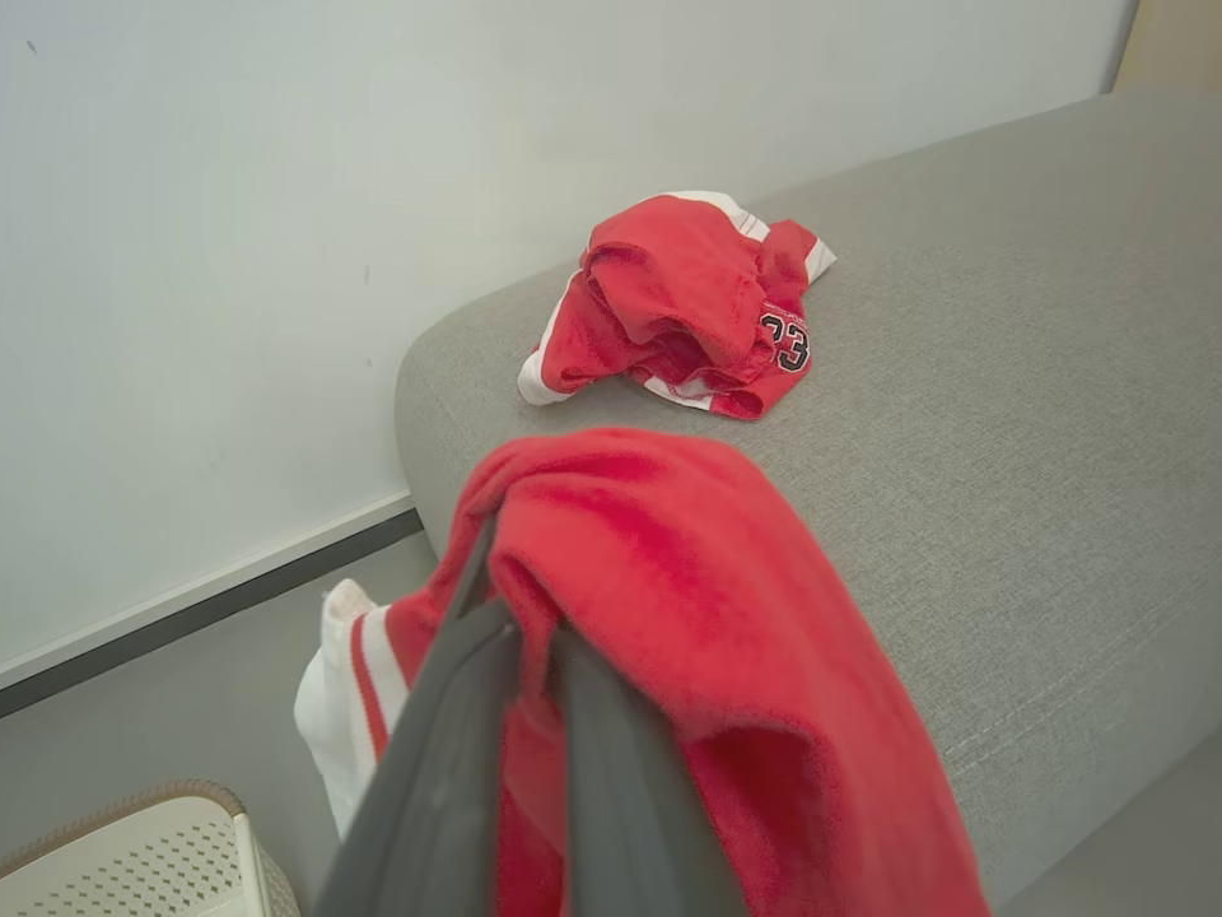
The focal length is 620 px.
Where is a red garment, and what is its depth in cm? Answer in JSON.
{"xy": [682, 307], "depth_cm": 31.4}
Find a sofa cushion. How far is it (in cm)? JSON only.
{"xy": [1077, 381], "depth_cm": 31.1}
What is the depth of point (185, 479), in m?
0.698
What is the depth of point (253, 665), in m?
0.729
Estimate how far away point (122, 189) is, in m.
0.532
